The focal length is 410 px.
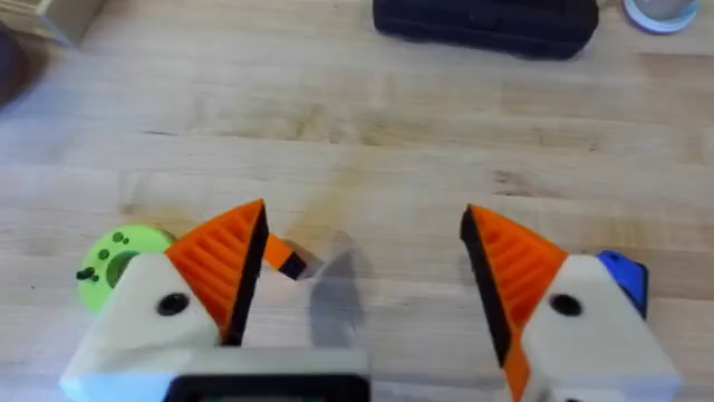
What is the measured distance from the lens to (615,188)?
419 mm

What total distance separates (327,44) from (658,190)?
38.7 centimetres

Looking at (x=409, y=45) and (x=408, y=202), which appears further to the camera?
(x=409, y=45)

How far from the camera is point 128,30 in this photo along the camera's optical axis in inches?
18.57

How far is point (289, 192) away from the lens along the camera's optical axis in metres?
0.413

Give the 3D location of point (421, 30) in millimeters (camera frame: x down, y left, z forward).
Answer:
(-182, -65, 450)

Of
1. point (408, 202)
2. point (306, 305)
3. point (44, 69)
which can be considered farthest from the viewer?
point (44, 69)

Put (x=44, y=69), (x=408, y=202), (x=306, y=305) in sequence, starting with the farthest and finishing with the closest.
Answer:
(x=44, y=69)
(x=408, y=202)
(x=306, y=305)

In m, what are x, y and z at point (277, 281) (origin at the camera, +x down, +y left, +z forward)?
(0.082, 0.080, 0.386)

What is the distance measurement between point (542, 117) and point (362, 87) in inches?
7.83

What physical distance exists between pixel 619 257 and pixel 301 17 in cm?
41.7

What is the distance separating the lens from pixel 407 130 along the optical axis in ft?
1.430

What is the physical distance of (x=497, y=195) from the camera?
415 millimetres

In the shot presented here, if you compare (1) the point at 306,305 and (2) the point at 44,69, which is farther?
(2) the point at 44,69

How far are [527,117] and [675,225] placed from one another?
0.590 ft

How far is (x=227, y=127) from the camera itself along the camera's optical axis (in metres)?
0.435

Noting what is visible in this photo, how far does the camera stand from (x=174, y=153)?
42.5cm

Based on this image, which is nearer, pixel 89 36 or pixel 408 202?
pixel 408 202

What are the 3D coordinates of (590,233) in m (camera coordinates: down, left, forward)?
(0.038, -0.227, 0.404)

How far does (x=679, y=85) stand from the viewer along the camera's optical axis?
0.456m

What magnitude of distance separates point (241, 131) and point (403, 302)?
242 mm

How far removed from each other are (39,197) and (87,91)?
0.124 meters

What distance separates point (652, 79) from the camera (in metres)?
0.458
